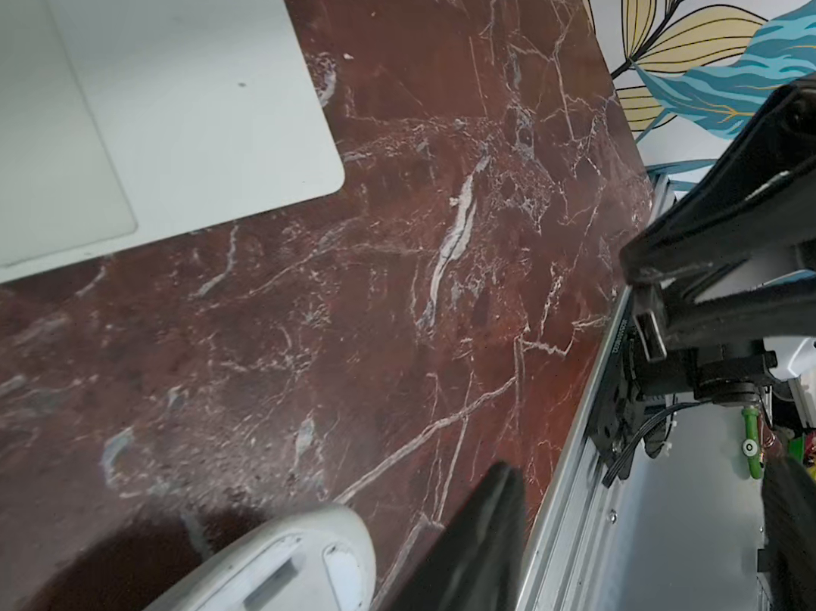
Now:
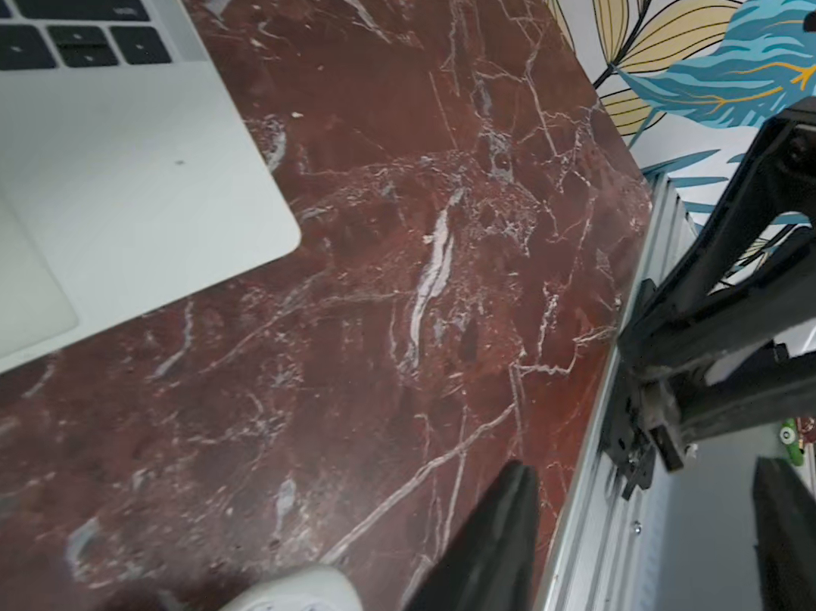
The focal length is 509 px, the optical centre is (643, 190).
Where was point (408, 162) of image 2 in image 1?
[443, 122]
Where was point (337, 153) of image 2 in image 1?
[381, 101]
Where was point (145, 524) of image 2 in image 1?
[176, 441]
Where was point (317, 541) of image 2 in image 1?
[329, 484]
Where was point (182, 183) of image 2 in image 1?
[242, 105]
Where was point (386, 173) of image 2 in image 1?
[422, 129]
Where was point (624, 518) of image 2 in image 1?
[602, 505]
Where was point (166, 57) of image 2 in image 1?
out of view
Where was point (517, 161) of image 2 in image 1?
[538, 139]
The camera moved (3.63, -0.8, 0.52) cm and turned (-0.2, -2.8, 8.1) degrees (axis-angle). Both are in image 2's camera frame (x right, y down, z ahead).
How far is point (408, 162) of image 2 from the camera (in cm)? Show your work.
In image 1: (443, 122)
Lens distortion: small
Without the rotation = (443, 122) rotated by (0.2, 2.8, -8.1) degrees = (464, 148)
Shift in x = 464 - 408 = 56 px
Pixels from centre = 464 - 643 = -179 px
Depth = (focal length · move right - pixels from centre · move ahead) / shift = (509 · 3.63 - (-179) · 0.52) / 56 = (1847.67 - (-93.08)) / 56 = 1940.75 / 56 = 34.7 cm
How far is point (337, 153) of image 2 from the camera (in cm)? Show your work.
In image 1: (381, 101)
Lens distortion: small
Without the rotation = (381, 101) rotated by (0.2, 2.8, -8.1) degrees = (402, 137)
Shift in x = 402 - 337 = 65 px
Pixels from centre = 402 - 643 = -241 px
Depth = (focal length · move right - pixels from centre · move ahead) / shift = (509 · 3.63 - (-241) · 0.52) / 65 = (1847.67 - (-125.32)) / 65 = 1972.99 / 65 = 30.4 cm
